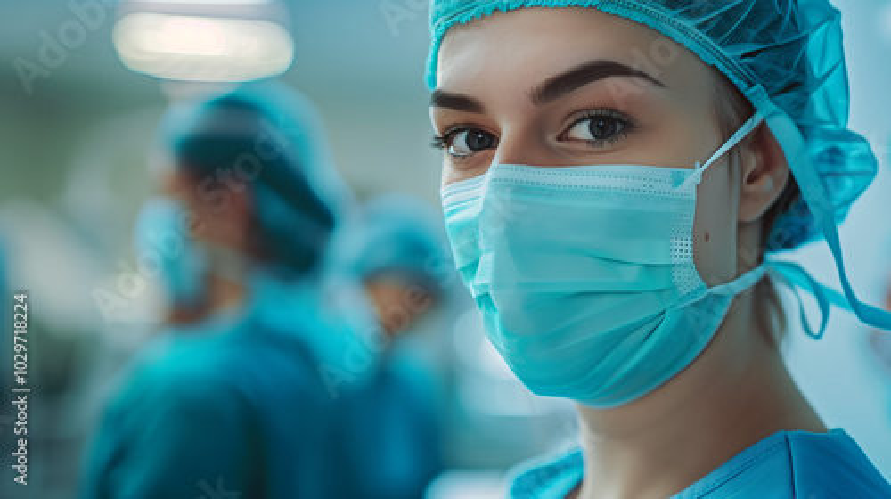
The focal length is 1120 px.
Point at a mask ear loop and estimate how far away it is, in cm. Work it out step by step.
Pixel: (727, 147)
Edges: (688, 180), (761, 114)
Apparent size = √((761 - 688)² + (180 - 114)²) = 98 px
True size ≈ 5.5 cm
Depth = focal length · true size / apparent size = 1120 · 5.5 / 98 = 62.9 cm
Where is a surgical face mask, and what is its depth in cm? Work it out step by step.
Pixel: (588, 273)
Edges: (446, 216), (720, 323)
Apparent size = √((720 - 446)² + (323 - 216)²) = 294 px
True size ≈ 16.2 cm
Depth = focal length · true size / apparent size = 1120 · 16.2 / 294 = 61.7 cm
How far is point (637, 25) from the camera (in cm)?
61.4
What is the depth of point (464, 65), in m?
0.634
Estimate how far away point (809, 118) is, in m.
0.656
